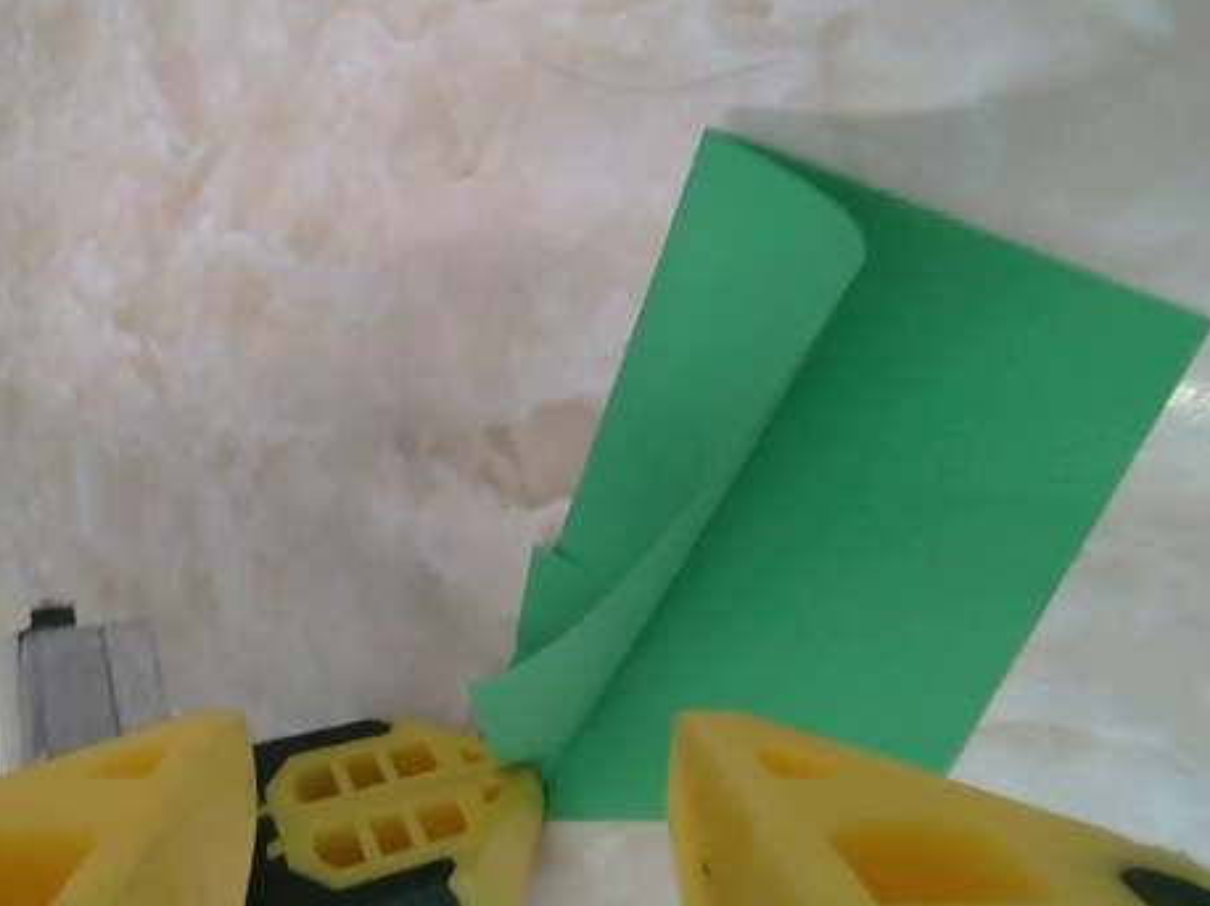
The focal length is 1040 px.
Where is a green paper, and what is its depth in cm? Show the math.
Pixel: (854, 468)
Endpoints: (596, 449), (1030, 630)
Span in the image = sqrt((1030 - 596)^2 + (630 - 449)^2) = 470 px
Physical span: about 9.4 cm
Distance = focal length * physical span / span in the image = 1040 * 9.4 / 470 = 20.8 cm
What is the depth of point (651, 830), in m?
0.229
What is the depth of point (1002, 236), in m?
0.175
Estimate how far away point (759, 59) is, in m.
0.207
